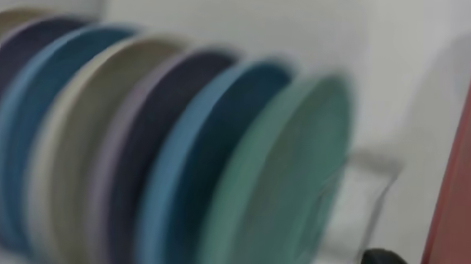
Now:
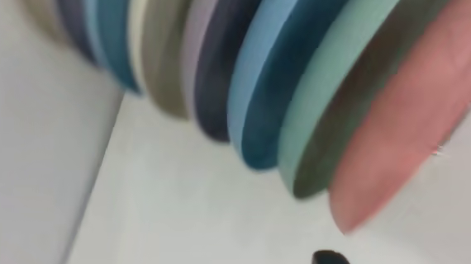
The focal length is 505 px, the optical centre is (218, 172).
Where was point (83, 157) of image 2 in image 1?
out of view
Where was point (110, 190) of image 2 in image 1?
out of view
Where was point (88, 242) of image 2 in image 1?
out of view
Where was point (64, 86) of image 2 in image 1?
out of view
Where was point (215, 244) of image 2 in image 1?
out of view
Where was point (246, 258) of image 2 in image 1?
out of view
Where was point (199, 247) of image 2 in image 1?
out of view
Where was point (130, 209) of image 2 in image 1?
out of view
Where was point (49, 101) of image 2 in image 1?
out of view
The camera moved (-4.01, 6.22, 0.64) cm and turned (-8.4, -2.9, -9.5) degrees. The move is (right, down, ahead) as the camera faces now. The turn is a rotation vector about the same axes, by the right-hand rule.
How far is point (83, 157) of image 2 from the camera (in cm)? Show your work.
In image 1: out of view, so can't triangulate
Depth by eye ≈ 55.6 cm
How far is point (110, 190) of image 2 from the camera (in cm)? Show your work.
In image 1: out of view, so can't triangulate
Depth by eye ≈ 56.4 cm
